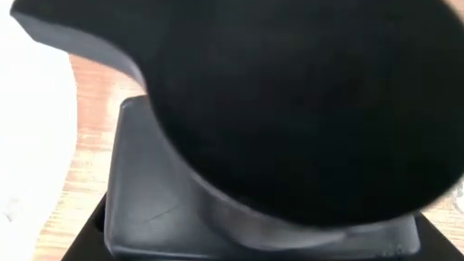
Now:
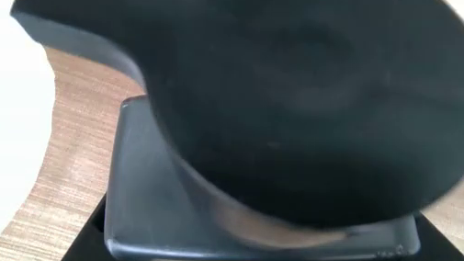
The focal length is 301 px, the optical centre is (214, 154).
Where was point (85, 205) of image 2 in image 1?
hidden
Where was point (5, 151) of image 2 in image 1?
[46, 113]
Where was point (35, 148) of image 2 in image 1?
[68, 104]
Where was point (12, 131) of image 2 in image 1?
[45, 95]
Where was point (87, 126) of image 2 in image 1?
[105, 72]
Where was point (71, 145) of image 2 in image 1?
[96, 94]
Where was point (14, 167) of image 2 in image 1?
[57, 126]
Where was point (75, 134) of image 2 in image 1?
[97, 83]
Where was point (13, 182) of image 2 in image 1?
[60, 138]
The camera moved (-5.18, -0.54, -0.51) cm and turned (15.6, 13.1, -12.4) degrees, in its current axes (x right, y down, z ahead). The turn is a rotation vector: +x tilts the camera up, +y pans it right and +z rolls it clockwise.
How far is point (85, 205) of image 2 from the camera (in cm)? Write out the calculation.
In image 1: hidden, so can't triangulate
Estimated depth ≈ 32.0 cm
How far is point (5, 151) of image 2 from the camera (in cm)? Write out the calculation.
In image 1: (46, 113)
Lens distortion: small
Corrected for the turn = (46, 113) rotated by (-15.6, -13.1, 12.4) degrees = (-48, 146)
Parallax in x = -48 - 5 = -53 px
Pixels from centre = -48 - 214 = -262 px
Depth = (focal length · move right - pixels from centre · move ahead) / parallax = (301 · (-5.18) - (-262) · (-0.51)) / (-53) = (-1559.18 - 133.62) / (-53) = -1692.8 / (-53) = 31.9 cm
